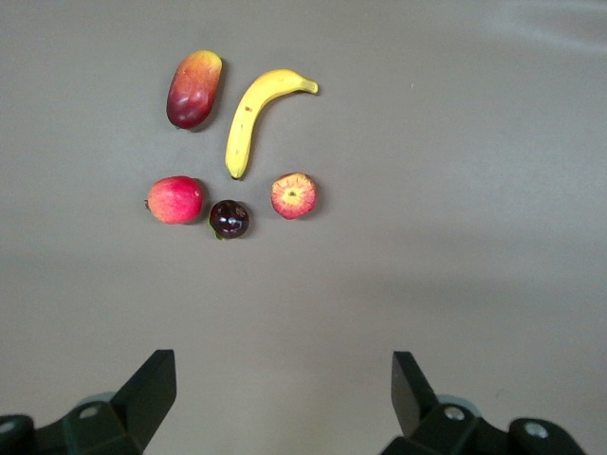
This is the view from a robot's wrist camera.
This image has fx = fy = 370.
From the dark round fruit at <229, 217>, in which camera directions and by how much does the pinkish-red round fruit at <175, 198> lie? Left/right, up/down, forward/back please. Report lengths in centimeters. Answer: Left 7.5 centimetres, up 2.7 centimetres, back 1.4 centimetres.
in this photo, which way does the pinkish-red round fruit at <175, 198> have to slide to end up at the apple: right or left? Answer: Right.
